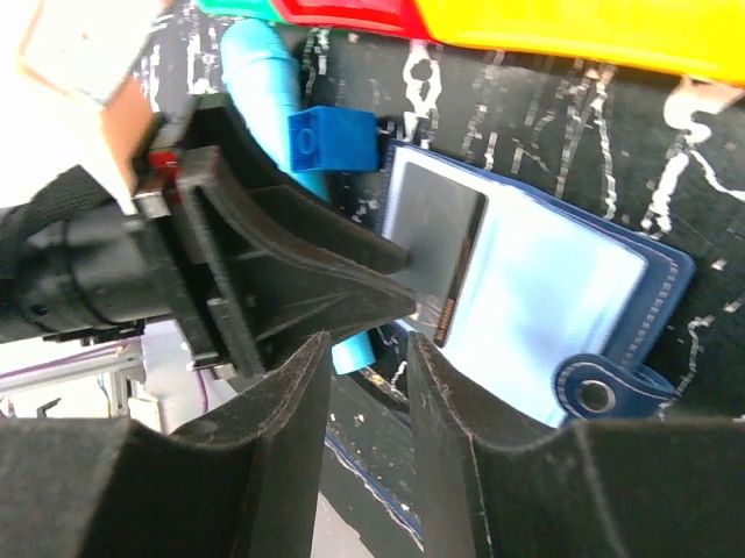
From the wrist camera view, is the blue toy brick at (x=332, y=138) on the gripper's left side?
yes
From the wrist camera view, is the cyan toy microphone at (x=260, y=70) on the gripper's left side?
yes
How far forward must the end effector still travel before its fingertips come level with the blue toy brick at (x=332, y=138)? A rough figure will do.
13 centimetres
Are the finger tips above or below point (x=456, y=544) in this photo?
above
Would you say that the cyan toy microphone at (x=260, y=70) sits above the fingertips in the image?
yes
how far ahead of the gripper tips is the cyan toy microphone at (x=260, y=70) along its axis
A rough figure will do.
20 centimetres
